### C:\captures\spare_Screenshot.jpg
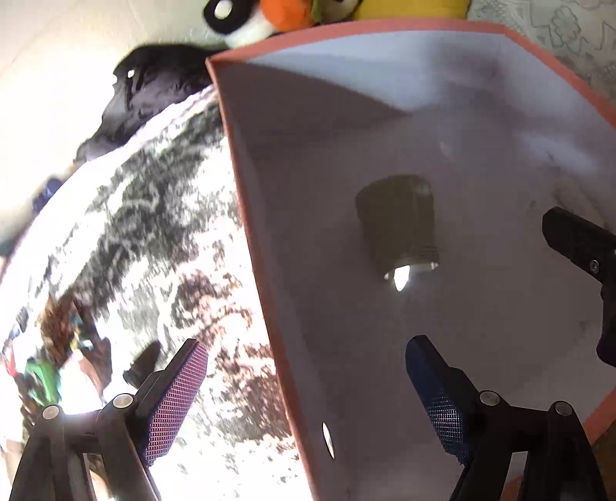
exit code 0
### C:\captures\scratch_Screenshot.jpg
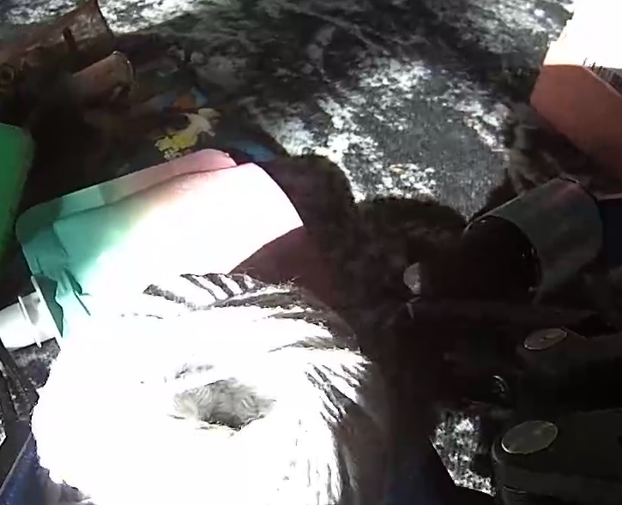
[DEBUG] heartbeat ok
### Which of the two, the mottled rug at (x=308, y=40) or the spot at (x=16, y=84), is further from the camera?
The mottled rug at (x=308, y=40)

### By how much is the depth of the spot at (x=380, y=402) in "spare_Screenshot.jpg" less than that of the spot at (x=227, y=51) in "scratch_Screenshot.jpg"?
7.8 centimetres

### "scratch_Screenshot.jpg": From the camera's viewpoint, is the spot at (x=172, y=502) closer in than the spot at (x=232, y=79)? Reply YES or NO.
YES

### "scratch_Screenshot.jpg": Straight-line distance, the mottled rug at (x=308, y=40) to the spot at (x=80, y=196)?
About 14.0 centimetres

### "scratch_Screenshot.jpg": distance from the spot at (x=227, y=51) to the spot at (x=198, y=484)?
About 19.9 centimetres

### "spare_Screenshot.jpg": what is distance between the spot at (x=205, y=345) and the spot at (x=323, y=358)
About 9.5 centimetres

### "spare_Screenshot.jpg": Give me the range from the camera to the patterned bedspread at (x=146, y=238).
About 26.0 centimetres

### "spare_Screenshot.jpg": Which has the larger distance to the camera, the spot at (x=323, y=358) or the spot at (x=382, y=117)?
The spot at (x=382, y=117)

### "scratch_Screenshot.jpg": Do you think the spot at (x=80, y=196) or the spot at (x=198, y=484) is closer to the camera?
The spot at (x=198, y=484)

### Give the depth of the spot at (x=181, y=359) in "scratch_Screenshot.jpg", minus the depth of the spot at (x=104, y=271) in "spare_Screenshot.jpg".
-15.2 centimetres

